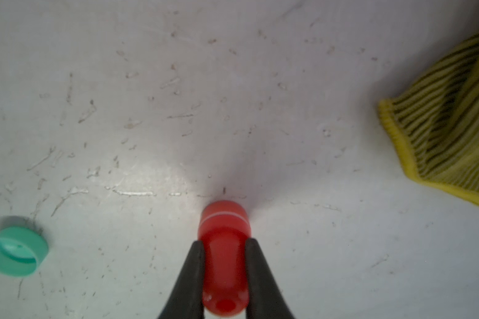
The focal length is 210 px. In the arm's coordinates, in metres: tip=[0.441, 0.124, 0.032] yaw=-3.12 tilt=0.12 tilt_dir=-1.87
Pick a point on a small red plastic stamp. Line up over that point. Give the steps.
Small red plastic stamp: pixel (223, 260)
Going straight down, the gripper lands at: (224, 251)
Error right in the image ≈ -0.001 m
Error up in the image ≈ 0.007 m, ignoring height (the point only appears below the landing spot because of the viewpoint)
Image right, in the arm's axes = (cos(yaw), sin(yaw)) = (cos(-3.12), sin(-3.12)) = (-1.000, -0.022)
Image up, in the arm's axes = (-sin(yaw), cos(yaw)) = (0.022, -1.000)
Move = error right · image right + error up · image up = -0.001 · (-1.000, -0.022) + 0.007 · (0.022, -1.000) = (0.001, -0.007) m
New position = tip + move = (0.441, 0.124) + (0.001, -0.007) = (0.442, 0.117) m
Distance to move = √(0.001² + (-0.007)²) = 0.007 m
Lined up already (within 0.02 m)? 0.007 < 0.02, so yes
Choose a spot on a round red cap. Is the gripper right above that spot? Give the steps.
Round red cap: pixel (223, 208)
Going straight down, the gripper lands at: (224, 251)
Error right in the image ≈ 0.000 m
Error up in the image ≈ 0.013 m
Image right, in the arm's axes = (cos(yaw), sin(yaw)) = (cos(-3.12), sin(-3.12)) = (-1.000, -0.022)
Image up, in the arm's axes = (-sin(yaw), cos(yaw)) = (0.022, -1.000)
Move = error right · image right + error up · image up = 0.000 · (-1.000, -0.022) + 0.013 · (0.022, -1.000) = (0.000, -0.013) m
New position = tip + move = (0.441, 0.124) + (0.000, -0.013) = (0.441, 0.111) m
Distance to move = √(0.000² + (-0.013)²) = 0.013 m
Lined up (within 0.02 m)? 0.013 < 0.02, so yes
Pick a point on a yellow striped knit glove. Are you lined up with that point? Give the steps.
Yellow striped knit glove: pixel (449, 131)
Going straight down, the gripper lands at: (224, 251)
Error right in the image ≈ 0.088 m
Error up in the image ≈ 0.053 m
Image right, in the arm's axes = (cos(yaw), sin(yaw)) = (cos(-3.12), sin(-3.12)) = (-1.000, -0.022)
Image up, in the arm's axes = (-sin(yaw), cos(yaw)) = (0.022, -1.000)
Move = error right · image right + error up · image up = 0.088 · (-1.000, -0.022) + 0.053 · (0.022, -1.000) = (-0.087, -0.055) m
New position = tip + move = (0.441, 0.124) + (-0.087, -0.055) = (0.354, 0.069) m
Distance to move = √((-0.087)² + (-0.055)²) = 0.103 m
Lined up (within 0.02 m)? 0.103 ≥ 0.02, so no
